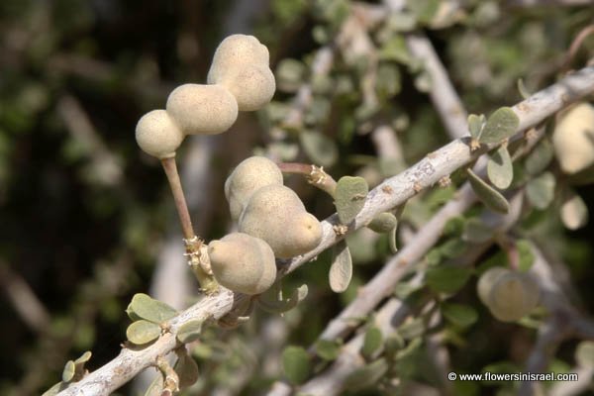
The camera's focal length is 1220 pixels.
[request] So how far away from us is the green foliage at (488, 194) in this picture?
[reply] About 0.29 m from the camera.
[request] Which lies at a shorter distance from the camera: the spot at pixel (479, 145) or the lobed fruit at (280, 221)?
[reply] The closer one is the lobed fruit at (280, 221).
[request] How far away does the green-gray leaf at (341, 267) sit from the point where this was shot?
[reply] 0.28 m or so.
